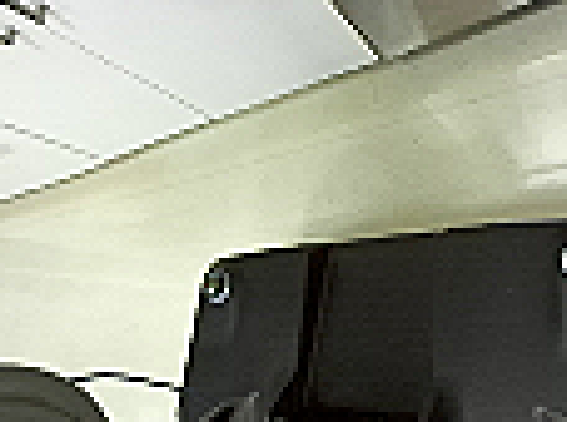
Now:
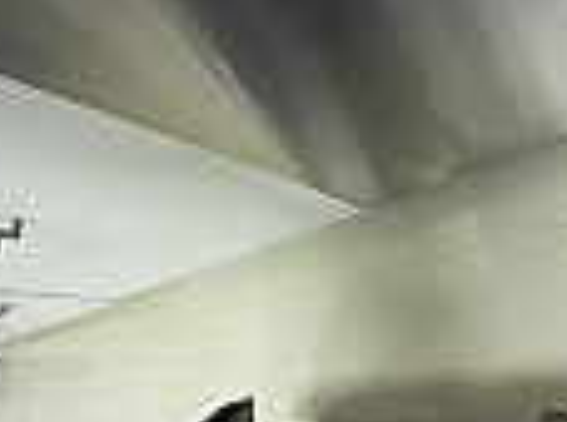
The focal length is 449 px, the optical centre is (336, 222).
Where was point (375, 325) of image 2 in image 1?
[371, 174]
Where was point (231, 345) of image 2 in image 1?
[222, 201]
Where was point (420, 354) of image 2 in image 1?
[411, 197]
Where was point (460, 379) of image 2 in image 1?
[446, 215]
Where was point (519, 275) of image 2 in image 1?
[513, 124]
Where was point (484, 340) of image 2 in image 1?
[473, 181]
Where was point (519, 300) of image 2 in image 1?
[510, 145]
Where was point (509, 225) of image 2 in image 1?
[509, 81]
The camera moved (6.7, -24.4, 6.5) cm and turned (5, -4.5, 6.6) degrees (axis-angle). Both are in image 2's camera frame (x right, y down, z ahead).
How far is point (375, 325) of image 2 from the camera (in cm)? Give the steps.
Match in image 1: (371, 174)
Lens distortion: small
With the camera's turn undone = (371, 174) rotated by (-5, 4.5, -6.6) degrees = (403, 207)
Parallax in y = 207 − 325 = -118 px
Pixels from centre = 207 − 222 = -15 px
Depth = (focal length × move down − pixels from centre × move ahead) / parallax = (449 × (-24.4) − (-15) × 6.5) / (-118) = (-10955.6 − (-97.5)) / (-118) = -10858.1 / (-118) = 92.0 cm
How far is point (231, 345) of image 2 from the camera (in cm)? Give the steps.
Match in image 1: (222, 201)
Lens distortion: small
With the camera's turn undone = (222, 201) rotated by (-5, 4.5, -6.6) degrees = (259, 251)
Parallax in y = 251 − 345 = -94 px
Pixels from centre = 251 − 222 = 29 px
Depth = (focal length × move down − pixels from centre × move ahead) / parallax = (449 × (-24.4) − 29 × 6.5) / (-94) = (-10955.6 − 188.5) / (-94) = -11144.1 / (-94) = 118.6 cm
